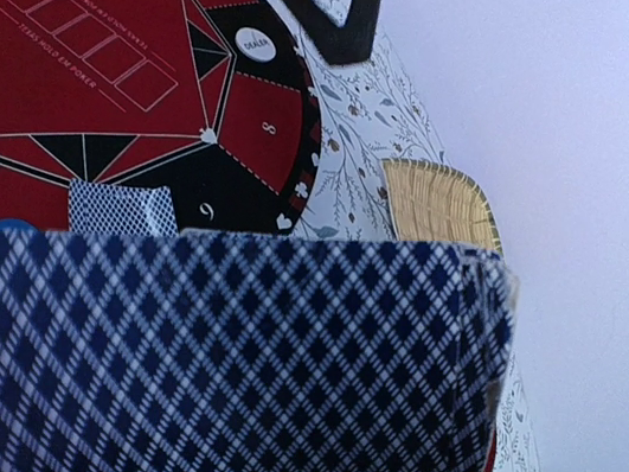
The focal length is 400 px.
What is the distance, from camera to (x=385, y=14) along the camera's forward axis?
0.599 m

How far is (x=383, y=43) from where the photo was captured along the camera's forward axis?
0.577 m

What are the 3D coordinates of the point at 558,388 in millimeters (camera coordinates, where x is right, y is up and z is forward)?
(334, -203, 453)

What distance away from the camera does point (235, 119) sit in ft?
1.099

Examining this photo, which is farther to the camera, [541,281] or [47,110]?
[541,281]

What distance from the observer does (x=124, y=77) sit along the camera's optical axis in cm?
28.0

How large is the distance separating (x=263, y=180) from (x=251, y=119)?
0.203ft

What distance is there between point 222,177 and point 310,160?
0.328 feet

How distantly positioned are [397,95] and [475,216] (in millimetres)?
196

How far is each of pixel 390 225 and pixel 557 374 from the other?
0.319 metres

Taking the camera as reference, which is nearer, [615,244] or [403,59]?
[615,244]

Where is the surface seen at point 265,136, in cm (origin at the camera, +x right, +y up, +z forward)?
(-4.3, 8.8, 35.0)

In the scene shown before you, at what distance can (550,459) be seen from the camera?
0.454m

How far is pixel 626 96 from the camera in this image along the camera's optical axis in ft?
1.185

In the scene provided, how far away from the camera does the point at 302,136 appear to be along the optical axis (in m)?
0.379

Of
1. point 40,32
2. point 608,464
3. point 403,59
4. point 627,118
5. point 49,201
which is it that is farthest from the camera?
point 403,59

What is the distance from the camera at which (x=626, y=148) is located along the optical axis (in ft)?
1.219

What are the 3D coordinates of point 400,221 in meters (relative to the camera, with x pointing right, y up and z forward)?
(0.085, 0.015, 0.390)

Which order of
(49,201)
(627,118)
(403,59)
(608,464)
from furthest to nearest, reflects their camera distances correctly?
(403,59) → (608,464) → (627,118) → (49,201)

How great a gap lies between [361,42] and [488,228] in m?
0.436

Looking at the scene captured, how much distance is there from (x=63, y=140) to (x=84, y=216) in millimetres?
60

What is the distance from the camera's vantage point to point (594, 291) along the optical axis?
417 millimetres

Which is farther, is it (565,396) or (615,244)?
(565,396)
